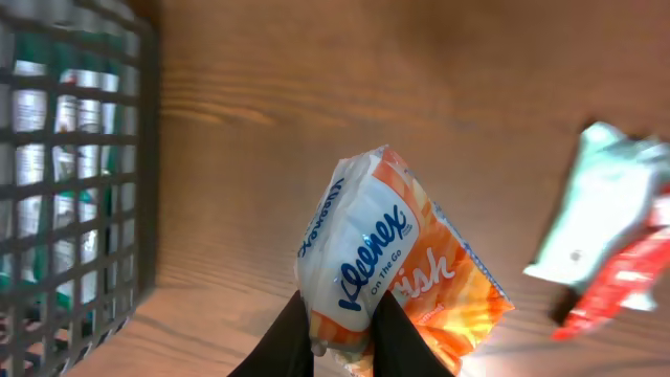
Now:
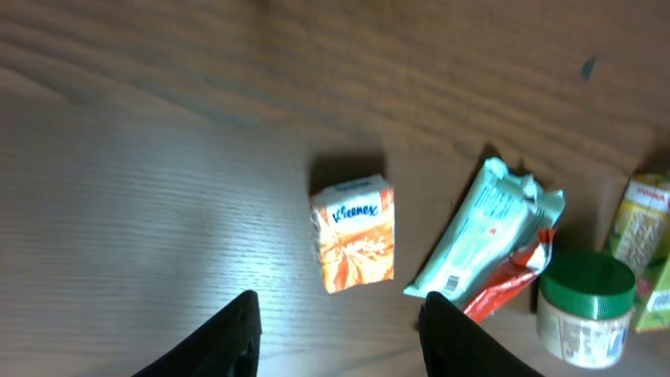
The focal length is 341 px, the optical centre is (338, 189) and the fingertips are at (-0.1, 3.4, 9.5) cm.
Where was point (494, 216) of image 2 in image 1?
[610, 182]
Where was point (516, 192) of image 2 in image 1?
[630, 156]
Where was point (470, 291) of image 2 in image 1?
[597, 265]
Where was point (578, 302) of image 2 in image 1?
out of view
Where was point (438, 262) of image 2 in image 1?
[556, 235]
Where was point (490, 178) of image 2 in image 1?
[594, 146]
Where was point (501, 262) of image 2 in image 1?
[630, 227]
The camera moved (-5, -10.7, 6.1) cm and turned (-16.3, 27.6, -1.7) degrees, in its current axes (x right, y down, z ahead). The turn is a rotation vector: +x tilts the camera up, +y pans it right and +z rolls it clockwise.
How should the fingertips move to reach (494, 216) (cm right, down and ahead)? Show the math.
Match in image 1: (610, 182)
Lens distortion: small
Corrected for the turn = (610, 182) rotated by (16.3, -27.6, 1.7) degrees = (410, 97)
Shift in y = 97 - 216 = -119 px
Pixels from centre = 97 - 189 = -92 px
Depth = (focal length * move down - pixels from centre * move ahead) / shift = (341 * (-10.7) - (-92) * 6.1) / (-119) = (-3648.7 - (-561.2)) / (-119) = -3087.5 / (-119) = 25.9 cm
Right of the camera = (x - centre x) * depth / focal length = (494 - 338) * 25.9 / 341 = 11.8 cm
Down from the camera = (y - centre y) * depth / focal length = (216 - 189) * 25.9 / 341 = 2.1 cm
Offset = (right, down, depth) - fingertips = (11.8, 2.1, 25.9) - (-0.1, 3.4, 9.5) = (11.9, -1.3, 16.4) cm
Between the fingers? no
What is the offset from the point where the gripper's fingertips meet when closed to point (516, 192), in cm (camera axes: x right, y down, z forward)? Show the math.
Match in image 1: (630, 156)
Lens distortion: small
Corrected for the turn = (630, 156) rotated by (16.3, -27.6, 1.7) degrees = (426, 76)
Shift in y = 76 - 192 = -116 px
Pixels from centre = 76 - 189 = -113 px
Depth = (focal length * move down - pixels from centre * move ahead) / shift = (341 * (-10.7) - (-113) * 6.1) / (-116) = (-3648.7 - (-689.3)) / (-116) = -2959.4 / (-116) = 25.5 cm
Right of the camera = (x - centre x) * depth / focal length = (516 - 338) * 25.5 / 341 = 13.3 cm
Down from the camera = (y - centre y) * depth / focal length = (192 - 189) * 25.5 / 341 = 0.2 cm
Offset = (right, down, depth) - fingertips = (13.3, 0.2, 25.5) - (-0.1, 3.4, 9.5) = (13.4, -3.2, 16.0) cm
Between the fingers? no
